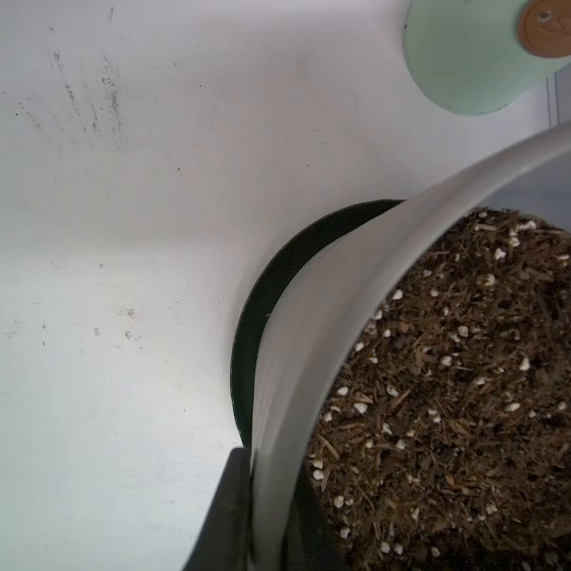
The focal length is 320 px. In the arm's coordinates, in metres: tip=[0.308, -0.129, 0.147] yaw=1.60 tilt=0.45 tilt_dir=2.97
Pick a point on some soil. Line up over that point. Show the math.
Soil: at (487, 445)
Going straight down, the gripper lands at: (269, 462)
Gap right in the picture ≈ 0.107 m
Gap up in the picture ≈ -0.023 m (as if seen from straight overhead; perspective puts the point's pixel above the landing spot)
Picture right, in the arm's axes = (cos(yaw), sin(yaw)) = (cos(1.60), sin(1.60)) = (-0.029, 1.000)
Picture up, in the arm's axes = (-sin(yaw), cos(yaw)) = (-1.000, -0.029)
Move = gap right · picture right + gap up · picture up = 0.107 · (-0.029, 1.000) + (-0.023) · (-1.000, -0.029) = (0.020, 0.108) m
Target = tip + move = (0.308, -0.129) + (0.020, 0.108) = (0.328, -0.021) m
Length of the move = √(0.020² + 0.108²) = 0.110 m
Already lined up (within 0.02 m)? 0.110 ≥ 0.02, so no
